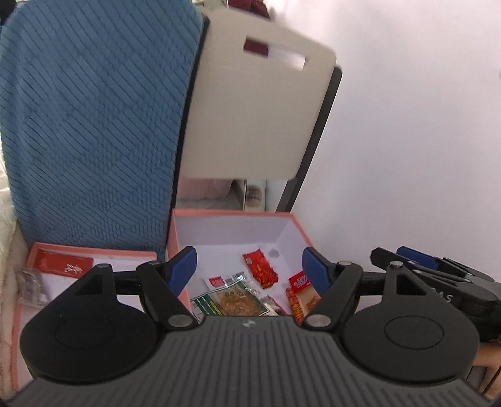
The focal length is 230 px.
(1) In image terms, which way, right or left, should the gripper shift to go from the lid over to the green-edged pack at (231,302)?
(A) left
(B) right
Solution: (B)
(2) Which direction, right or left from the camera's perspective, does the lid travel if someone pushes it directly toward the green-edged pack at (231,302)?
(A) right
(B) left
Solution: (A)
